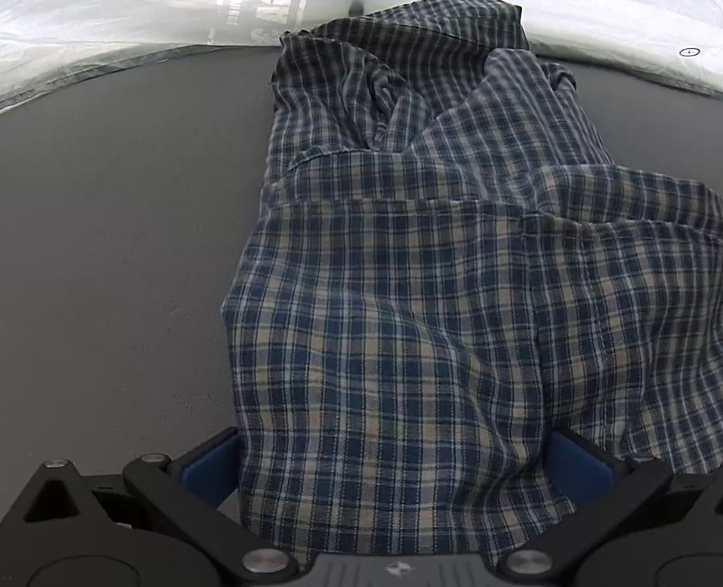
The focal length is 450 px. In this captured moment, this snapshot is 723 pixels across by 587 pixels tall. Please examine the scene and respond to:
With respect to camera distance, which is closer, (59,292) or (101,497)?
(101,497)

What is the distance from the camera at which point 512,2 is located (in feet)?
1.106

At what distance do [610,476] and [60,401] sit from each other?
0.219 m

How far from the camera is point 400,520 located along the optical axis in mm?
106

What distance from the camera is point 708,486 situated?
6.2 centimetres

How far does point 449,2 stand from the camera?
0.319 meters

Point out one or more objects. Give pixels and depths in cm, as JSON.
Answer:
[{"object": "grey table", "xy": [69, 262], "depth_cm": 22.1}]

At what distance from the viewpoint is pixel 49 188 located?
0.854 feet

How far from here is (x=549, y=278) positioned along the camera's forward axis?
0.150 metres

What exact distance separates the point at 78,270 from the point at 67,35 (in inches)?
11.48

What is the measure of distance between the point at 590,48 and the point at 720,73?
217 mm

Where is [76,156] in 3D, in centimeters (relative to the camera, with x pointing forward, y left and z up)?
(28.0, 21.8, 10.7)

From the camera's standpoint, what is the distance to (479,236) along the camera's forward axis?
160 mm

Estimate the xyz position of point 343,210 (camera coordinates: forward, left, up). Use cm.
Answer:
(17.2, 0.7, 3.2)

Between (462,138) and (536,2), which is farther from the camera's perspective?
(536,2)

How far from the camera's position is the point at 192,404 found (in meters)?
0.178

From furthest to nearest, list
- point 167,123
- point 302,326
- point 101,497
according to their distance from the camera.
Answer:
point 167,123
point 302,326
point 101,497

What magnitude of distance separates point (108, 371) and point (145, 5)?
1.102 ft
